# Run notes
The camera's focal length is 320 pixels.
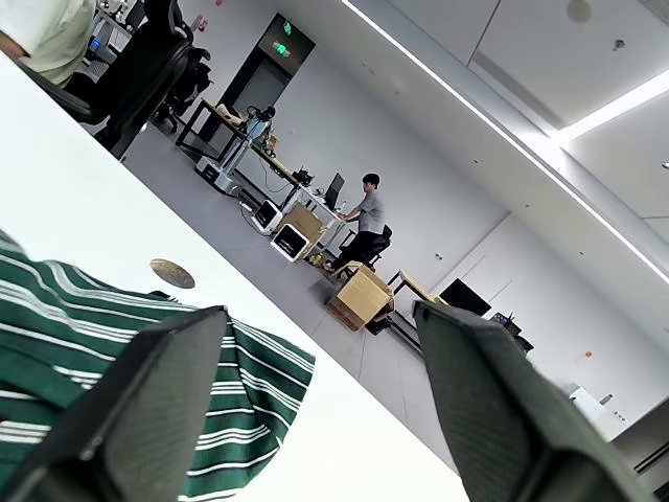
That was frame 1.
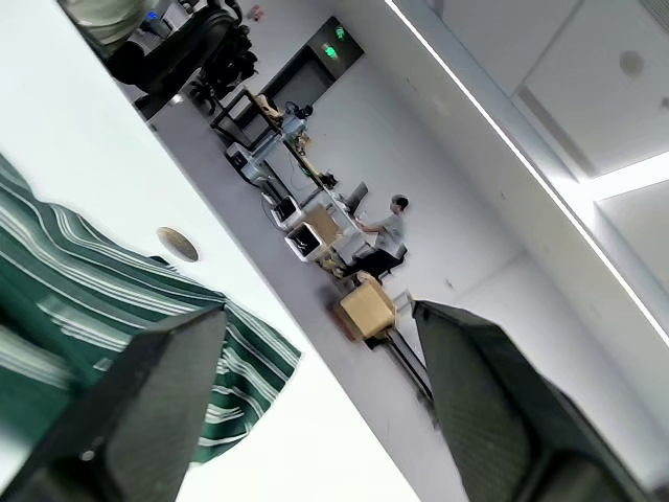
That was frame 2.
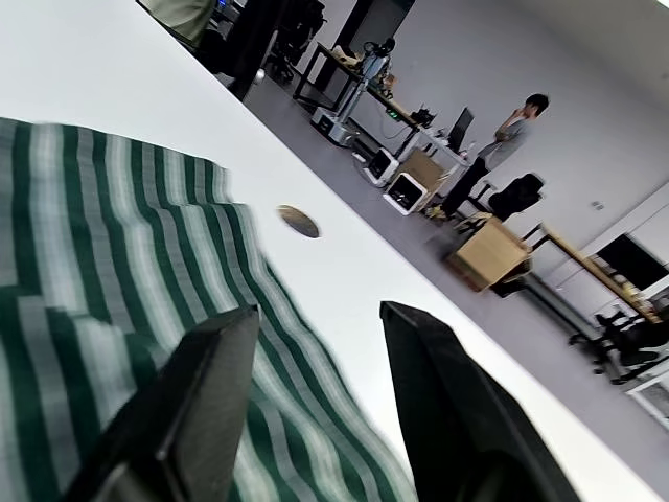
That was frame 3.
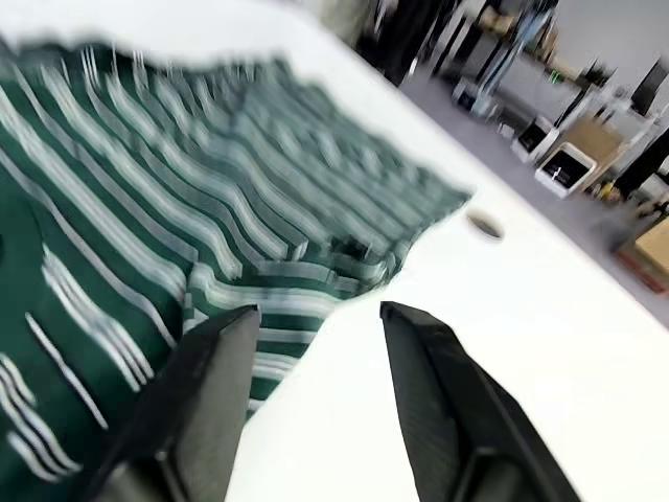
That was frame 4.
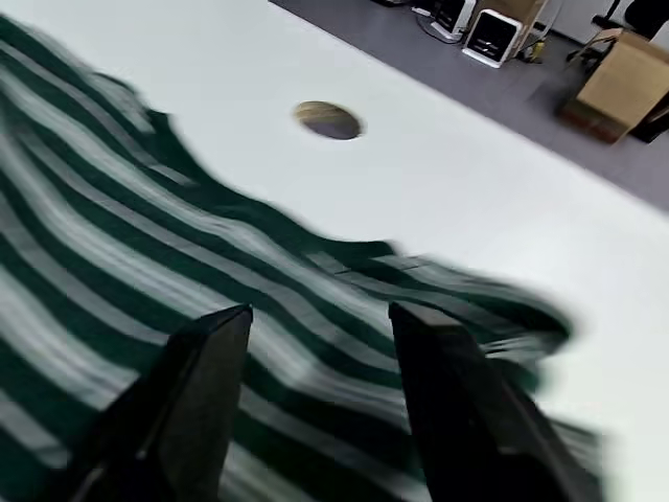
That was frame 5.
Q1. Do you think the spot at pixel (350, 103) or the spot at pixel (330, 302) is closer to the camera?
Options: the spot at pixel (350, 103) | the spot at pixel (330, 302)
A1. the spot at pixel (330, 302)

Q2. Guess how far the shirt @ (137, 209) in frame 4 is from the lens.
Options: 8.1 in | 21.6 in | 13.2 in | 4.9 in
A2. 8.1 in

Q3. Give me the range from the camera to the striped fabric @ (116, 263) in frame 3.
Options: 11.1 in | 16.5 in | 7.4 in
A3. 7.4 in

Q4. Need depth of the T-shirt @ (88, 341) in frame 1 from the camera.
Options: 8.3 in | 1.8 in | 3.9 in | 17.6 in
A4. 8.3 in

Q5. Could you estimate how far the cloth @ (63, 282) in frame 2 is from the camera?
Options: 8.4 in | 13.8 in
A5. 8.4 in

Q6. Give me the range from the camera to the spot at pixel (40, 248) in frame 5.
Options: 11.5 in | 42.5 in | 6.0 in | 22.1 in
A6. 6.0 in

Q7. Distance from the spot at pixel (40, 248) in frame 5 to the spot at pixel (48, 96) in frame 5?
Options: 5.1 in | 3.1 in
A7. 5.1 in

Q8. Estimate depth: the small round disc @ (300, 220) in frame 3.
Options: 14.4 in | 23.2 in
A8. 14.4 in

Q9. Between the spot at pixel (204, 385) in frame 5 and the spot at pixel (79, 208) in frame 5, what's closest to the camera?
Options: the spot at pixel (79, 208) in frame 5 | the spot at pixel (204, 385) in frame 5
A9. the spot at pixel (204, 385) in frame 5

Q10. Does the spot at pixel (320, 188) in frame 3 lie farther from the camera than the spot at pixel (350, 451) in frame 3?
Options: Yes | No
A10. Yes

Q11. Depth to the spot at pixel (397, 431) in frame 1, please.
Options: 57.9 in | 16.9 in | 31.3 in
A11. 16.9 in

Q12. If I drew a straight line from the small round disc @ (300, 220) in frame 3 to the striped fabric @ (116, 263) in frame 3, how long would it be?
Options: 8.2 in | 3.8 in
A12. 8.2 in

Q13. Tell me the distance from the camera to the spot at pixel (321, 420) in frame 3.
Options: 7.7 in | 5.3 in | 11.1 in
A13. 7.7 in

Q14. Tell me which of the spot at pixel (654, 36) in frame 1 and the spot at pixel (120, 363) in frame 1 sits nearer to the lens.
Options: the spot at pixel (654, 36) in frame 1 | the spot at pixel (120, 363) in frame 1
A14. the spot at pixel (120, 363) in frame 1

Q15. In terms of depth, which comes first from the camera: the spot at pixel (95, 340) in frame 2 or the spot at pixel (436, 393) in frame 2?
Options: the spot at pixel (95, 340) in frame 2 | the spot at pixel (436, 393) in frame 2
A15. the spot at pixel (436, 393) in frame 2

